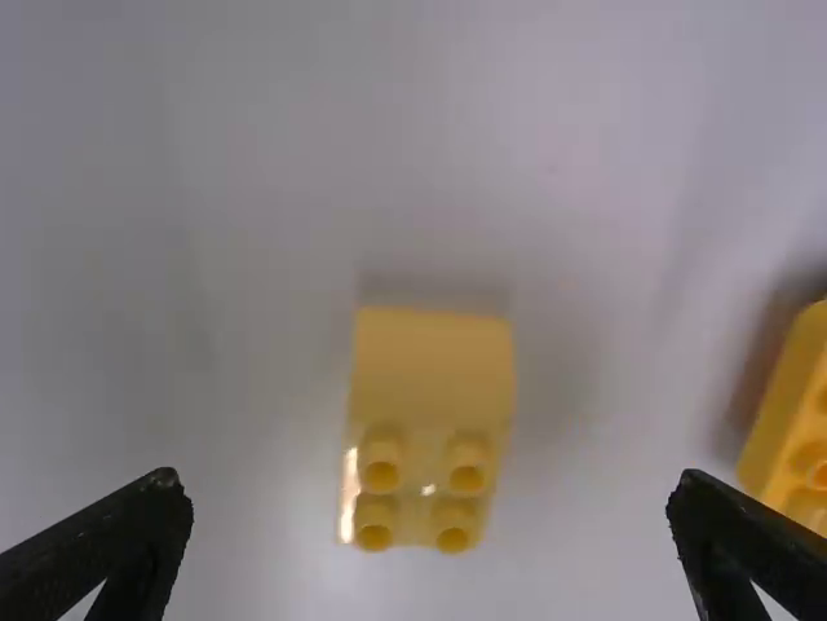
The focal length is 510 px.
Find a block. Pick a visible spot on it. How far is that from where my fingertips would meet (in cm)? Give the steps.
Where the fingertips would meet: at (427, 498), depth ≈ 9.5 cm
Block: at (432, 381), depth ≈ 9.2 cm
Forward = object depth − fingertip depth = 9.2 − 9.5 = -0.3 cm
Right of the fingertips ≈ 0.1 cm
Down from the fingertips ≈ -2.2 cm
Distance = √(forward² + right² + down²) = √((-0.3)² + 0.1² + (-2.2)²) = 2.2 cm
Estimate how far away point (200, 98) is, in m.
0.087
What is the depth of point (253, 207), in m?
0.096
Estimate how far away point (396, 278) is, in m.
0.104
